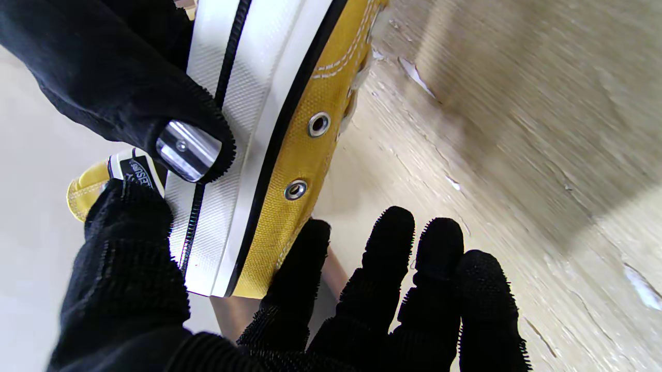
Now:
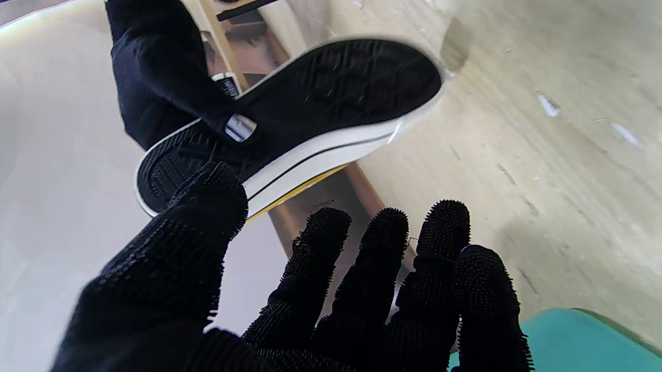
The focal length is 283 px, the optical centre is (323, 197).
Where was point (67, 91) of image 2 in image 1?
out of view
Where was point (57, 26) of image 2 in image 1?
out of view
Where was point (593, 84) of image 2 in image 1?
out of view
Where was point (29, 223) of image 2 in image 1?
out of view
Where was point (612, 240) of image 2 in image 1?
out of view
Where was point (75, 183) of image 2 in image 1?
out of view
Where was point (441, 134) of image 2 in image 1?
hidden
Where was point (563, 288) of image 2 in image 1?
out of view
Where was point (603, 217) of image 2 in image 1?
out of view
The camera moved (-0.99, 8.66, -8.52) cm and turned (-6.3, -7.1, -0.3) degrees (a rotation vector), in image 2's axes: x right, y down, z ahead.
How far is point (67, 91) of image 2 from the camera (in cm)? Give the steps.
In image 1: out of view, so can't triangulate
Depth by eye ≈ 63.1 cm
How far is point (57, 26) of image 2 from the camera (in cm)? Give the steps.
In image 1: out of view, so can't triangulate
Depth by eye ≈ 68.2 cm
